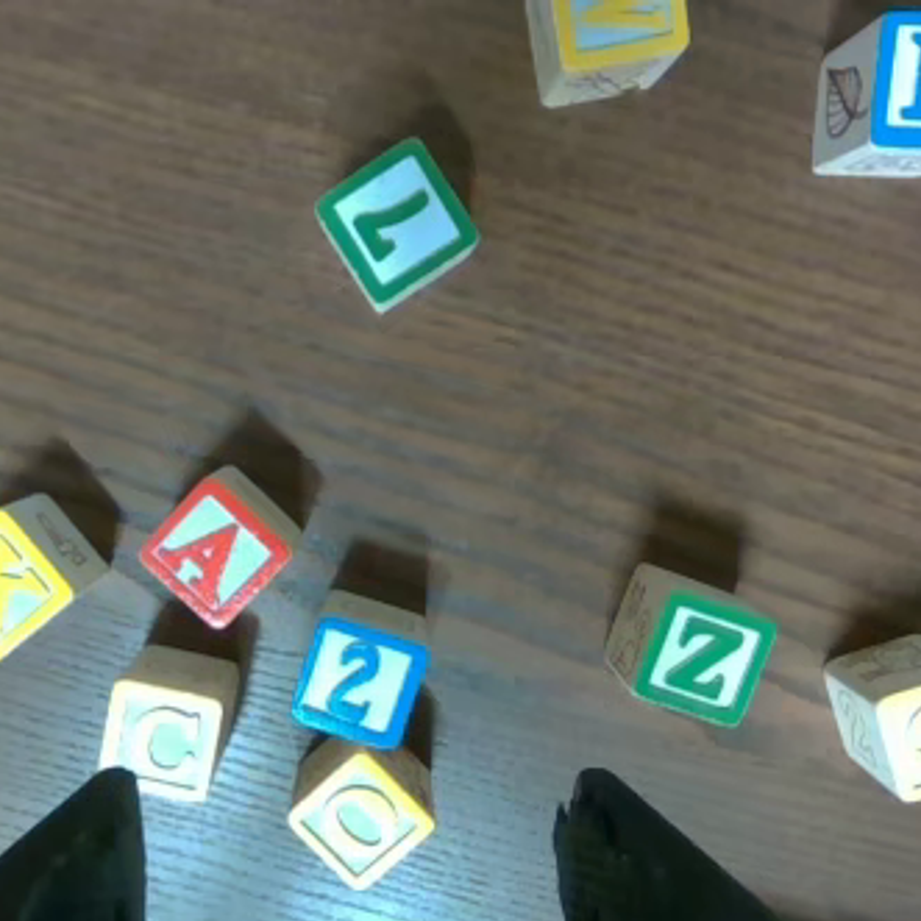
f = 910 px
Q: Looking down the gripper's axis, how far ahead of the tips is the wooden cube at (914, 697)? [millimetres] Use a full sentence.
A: Along where the gripper points, the separation between its tips and the wooden cube at (914, 697) is 112 millimetres.
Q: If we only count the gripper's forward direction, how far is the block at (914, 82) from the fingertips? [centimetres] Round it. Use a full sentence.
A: Ignoring sideways offset, the block at (914, 82) is ahead of the fingertips along the gripper's pointing direction by 16 centimetres.
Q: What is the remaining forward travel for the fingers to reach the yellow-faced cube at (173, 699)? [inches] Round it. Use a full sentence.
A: The fingertips would draw level with the yellow-faced cube at (173, 699) after a forward move of 5 inches.
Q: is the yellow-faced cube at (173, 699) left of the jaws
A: Yes.
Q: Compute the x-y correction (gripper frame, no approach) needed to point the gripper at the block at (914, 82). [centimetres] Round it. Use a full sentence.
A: The in-plane displacement from the gripper axis to the block at (914, 82) amounts to 13 centimetres right and 7 centimetres up.
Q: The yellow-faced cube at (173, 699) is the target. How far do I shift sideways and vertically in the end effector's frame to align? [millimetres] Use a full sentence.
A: To center the yellow-faced cube at (173, 699) on the tool axis, the gripper moves 44 millimetres left and 78 millimetres down.
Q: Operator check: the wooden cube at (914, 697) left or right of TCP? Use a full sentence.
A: Aligning the TCP with the wooden cube at (914, 697) requires a shift to the right.
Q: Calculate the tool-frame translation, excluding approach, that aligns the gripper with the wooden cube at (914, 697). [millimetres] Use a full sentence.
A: To line the gripper up with the wooden cube at (914, 697) in its own frame, it should move 145 millimetres right and 72 millimetres down.
